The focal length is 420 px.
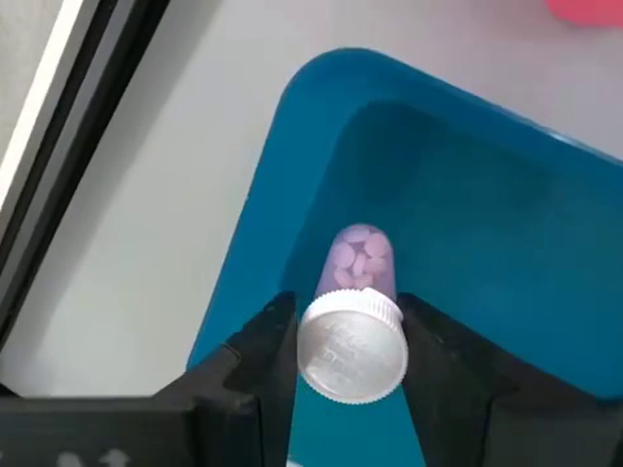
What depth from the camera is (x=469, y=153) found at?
16.1 centimetres

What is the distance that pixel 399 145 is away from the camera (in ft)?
0.54

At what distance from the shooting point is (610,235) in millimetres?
158

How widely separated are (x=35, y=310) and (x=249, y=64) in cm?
18.5

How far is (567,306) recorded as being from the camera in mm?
170

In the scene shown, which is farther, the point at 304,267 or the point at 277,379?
the point at 304,267

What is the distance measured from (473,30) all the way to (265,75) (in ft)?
0.26

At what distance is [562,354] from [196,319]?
0.552 ft

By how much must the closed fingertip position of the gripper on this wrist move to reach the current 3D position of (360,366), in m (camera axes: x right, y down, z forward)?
(0.002, 0.011, -0.013)

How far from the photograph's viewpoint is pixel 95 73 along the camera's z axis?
0.555 feet

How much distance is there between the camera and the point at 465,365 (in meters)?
0.07

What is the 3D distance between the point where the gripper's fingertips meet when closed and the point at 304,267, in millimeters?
82

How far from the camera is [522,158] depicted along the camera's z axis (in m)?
0.16

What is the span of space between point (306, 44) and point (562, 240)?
125 mm

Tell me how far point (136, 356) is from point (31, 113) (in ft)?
0.43

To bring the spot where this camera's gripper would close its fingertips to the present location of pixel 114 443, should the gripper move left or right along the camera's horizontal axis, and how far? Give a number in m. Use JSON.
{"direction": "left", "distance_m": 0.026}

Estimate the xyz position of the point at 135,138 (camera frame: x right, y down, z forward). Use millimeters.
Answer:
(-80, -43, 190)

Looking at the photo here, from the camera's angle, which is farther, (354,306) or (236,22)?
(236,22)

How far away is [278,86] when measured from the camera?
6.66 inches

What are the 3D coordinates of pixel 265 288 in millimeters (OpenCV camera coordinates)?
(-20, 23, 178)

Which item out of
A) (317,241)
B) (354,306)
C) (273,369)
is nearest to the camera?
(273,369)

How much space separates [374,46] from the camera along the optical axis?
0.516ft

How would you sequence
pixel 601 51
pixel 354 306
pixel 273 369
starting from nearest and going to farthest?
1. pixel 273 369
2. pixel 354 306
3. pixel 601 51

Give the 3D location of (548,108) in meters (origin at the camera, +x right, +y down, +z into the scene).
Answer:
(0.085, -0.045, 0.150)

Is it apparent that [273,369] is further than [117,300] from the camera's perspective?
No

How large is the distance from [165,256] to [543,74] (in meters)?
0.18

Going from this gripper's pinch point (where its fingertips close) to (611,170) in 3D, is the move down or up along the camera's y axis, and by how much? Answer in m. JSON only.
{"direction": "up", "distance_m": 0.035}
